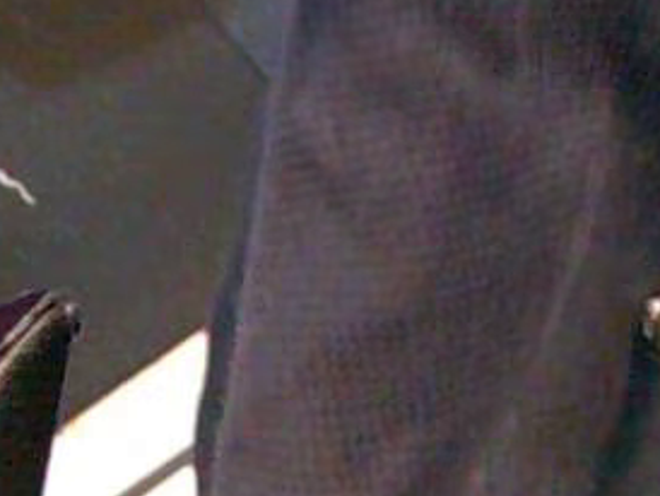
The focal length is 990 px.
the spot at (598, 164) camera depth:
11.1 cm
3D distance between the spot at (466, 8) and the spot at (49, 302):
5.2 cm
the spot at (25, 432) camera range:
8.9 cm
